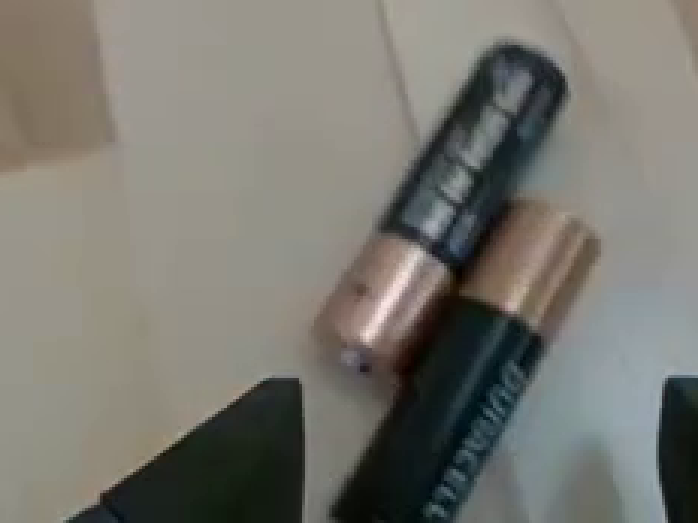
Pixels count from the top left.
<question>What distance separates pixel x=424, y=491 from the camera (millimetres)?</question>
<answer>about 115 millimetres</answer>
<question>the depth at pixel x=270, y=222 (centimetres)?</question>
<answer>about 13.7 centimetres</answer>
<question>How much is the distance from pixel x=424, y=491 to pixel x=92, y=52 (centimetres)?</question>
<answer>about 8.1 centimetres</answer>
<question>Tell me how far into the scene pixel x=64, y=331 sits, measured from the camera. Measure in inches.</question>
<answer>about 5.3 inches</answer>
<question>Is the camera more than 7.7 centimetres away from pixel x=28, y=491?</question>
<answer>yes</answer>
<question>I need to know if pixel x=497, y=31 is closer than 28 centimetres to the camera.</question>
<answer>yes</answer>
